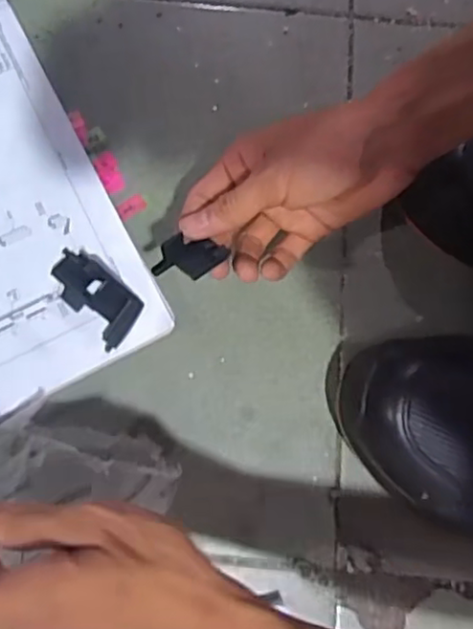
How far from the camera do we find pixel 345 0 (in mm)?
502

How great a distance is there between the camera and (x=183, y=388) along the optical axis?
0.45m

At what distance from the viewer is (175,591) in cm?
29.4

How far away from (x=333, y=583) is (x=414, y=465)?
0.325 feet

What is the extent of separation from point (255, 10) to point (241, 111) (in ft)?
0.28

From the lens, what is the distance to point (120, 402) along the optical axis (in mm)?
441

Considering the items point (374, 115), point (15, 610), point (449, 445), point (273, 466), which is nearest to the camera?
point (15, 610)

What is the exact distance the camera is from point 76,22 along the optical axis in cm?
46.6

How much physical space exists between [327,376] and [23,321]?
0.21 metres

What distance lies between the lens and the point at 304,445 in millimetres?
460

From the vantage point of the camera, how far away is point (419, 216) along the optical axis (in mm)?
466

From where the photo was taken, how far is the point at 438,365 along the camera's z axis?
423 millimetres

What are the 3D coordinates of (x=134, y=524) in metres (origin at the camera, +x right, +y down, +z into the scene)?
(-0.048, 0.093, 0.304)

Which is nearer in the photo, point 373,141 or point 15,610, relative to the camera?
point 15,610

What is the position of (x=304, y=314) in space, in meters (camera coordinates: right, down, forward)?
(0.045, -0.002, 0.471)

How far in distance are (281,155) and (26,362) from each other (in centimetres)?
20.9

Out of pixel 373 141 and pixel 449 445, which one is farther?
pixel 449 445

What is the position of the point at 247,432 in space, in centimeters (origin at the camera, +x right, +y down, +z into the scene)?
(0.5, 7.7, 45.6)

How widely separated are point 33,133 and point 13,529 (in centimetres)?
26.1

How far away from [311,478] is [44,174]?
0.893 ft

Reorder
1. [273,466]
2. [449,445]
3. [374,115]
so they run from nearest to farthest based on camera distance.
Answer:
[374,115] < [449,445] < [273,466]

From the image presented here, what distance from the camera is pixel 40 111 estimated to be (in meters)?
0.43

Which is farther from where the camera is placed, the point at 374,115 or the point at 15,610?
the point at 374,115
